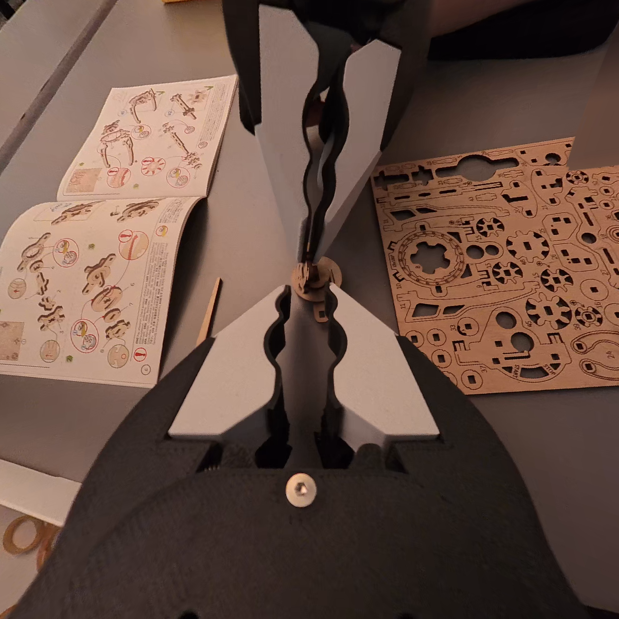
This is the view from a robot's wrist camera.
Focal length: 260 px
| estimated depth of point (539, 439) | 12.7 centimeters |
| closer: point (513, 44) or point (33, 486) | point (33, 486) |
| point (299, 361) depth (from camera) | 15.6 centimeters |
